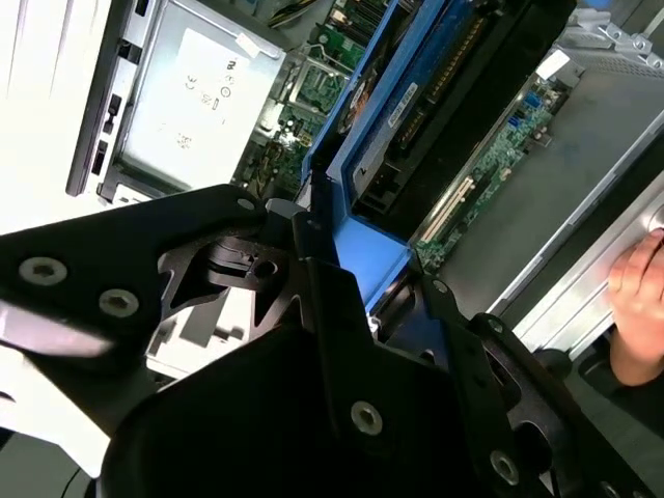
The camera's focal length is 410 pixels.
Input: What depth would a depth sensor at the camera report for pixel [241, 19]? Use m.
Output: 0.281 metres
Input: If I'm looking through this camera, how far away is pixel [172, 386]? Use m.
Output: 0.064 metres
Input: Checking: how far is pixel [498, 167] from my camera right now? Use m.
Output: 0.433 metres
